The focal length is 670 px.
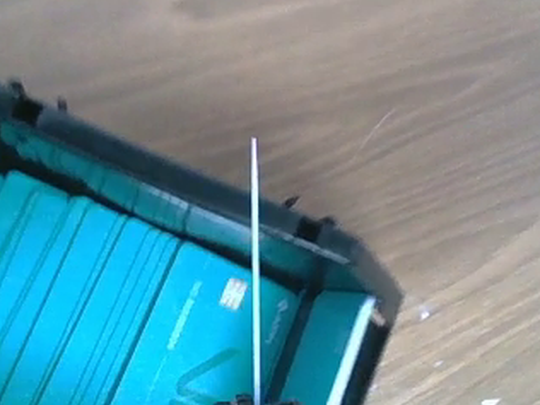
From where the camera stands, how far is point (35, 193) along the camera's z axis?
0.805ft

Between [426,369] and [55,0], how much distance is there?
0.719ft

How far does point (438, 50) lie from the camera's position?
0.31 m

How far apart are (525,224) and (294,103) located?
0.12m

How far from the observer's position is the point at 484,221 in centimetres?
30.5

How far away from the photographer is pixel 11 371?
0.770ft

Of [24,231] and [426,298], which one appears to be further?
[426,298]

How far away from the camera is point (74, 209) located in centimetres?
24.7

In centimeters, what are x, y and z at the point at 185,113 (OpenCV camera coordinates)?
(-3.5, -3.7, 27.9)

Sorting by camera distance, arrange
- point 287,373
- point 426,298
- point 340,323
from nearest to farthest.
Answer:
point 340,323
point 287,373
point 426,298

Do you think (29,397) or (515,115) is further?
(515,115)

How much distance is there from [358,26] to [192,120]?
8.8 cm

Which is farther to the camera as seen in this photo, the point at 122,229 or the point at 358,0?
the point at 358,0

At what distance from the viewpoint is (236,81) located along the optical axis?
0.938ft

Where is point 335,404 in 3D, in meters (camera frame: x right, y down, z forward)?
(0.021, 0.065, 0.218)

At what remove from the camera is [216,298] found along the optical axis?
0.26 m

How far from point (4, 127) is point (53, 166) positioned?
2.9cm

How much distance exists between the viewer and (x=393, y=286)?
9.03 inches

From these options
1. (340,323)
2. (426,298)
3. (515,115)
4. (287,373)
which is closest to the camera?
(340,323)

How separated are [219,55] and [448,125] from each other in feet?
0.36

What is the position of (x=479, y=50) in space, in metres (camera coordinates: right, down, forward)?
(0.098, -0.071, 0.317)

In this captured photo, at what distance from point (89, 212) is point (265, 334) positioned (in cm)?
8.2

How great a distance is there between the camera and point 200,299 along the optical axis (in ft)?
0.84
